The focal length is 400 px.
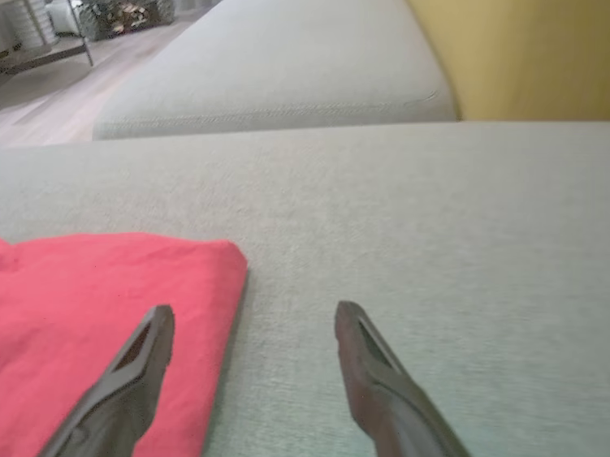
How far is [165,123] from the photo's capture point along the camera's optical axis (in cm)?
59.4

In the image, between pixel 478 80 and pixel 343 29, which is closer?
pixel 478 80

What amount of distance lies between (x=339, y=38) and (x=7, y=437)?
728 millimetres

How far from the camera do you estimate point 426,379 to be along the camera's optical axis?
178 millimetres

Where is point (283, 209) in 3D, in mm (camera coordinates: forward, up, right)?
(283, 12, -16)

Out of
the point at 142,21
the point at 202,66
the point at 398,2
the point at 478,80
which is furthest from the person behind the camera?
the point at 142,21

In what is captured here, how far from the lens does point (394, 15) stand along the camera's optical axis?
877 millimetres

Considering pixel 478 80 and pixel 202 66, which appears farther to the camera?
pixel 202 66

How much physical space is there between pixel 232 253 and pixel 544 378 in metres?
0.156

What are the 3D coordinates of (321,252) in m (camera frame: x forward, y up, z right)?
(0.245, -0.015, 0.009)

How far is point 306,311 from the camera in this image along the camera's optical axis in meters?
0.209

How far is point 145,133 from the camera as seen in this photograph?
1.968 ft

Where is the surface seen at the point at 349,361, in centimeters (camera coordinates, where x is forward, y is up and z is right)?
(9.3, -3.1, 1.1)

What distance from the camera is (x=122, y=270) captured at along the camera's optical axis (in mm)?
195

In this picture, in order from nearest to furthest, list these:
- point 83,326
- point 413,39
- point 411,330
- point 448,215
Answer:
1. point 83,326
2. point 411,330
3. point 448,215
4. point 413,39

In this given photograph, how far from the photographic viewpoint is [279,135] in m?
0.403

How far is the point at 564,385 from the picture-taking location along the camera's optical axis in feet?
0.575

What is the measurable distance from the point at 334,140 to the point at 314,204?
0.117 meters

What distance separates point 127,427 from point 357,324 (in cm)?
5.8

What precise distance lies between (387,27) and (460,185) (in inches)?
23.14

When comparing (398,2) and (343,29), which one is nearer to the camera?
(343,29)

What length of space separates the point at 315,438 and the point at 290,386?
0.085ft

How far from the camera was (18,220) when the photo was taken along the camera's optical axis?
30.1 cm
